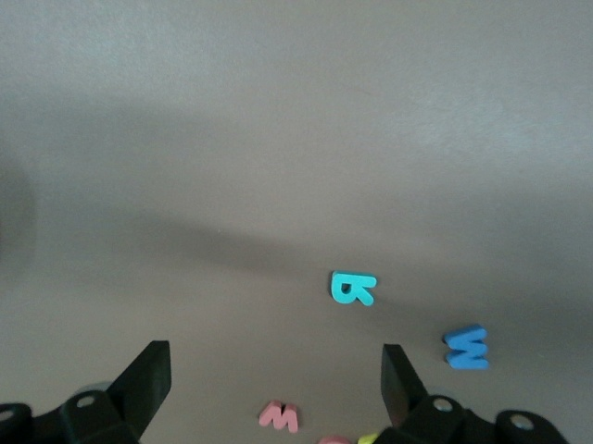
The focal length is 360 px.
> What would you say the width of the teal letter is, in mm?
30 millimetres
